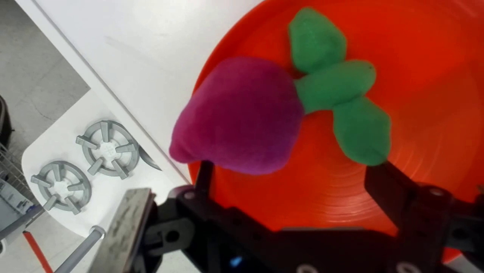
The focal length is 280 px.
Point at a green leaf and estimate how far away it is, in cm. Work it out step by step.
Pixel: (365, 132)
Edge pixels: (353, 100), (375, 165)
Size in the image = sqrt((375 - 353)^2 + (165 - 100)^2) = 69 px
Real size: about 3.6 cm
Depth = focal length * real size / size in the image = 280 * 3.6 / 69 = 14.6 cm
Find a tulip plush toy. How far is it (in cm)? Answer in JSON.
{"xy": [280, 102], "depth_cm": 14.3}
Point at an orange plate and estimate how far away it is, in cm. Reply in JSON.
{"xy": [427, 57], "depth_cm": 14.7}
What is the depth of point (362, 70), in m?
0.136
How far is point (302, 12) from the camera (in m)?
0.144
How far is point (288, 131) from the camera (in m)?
0.147
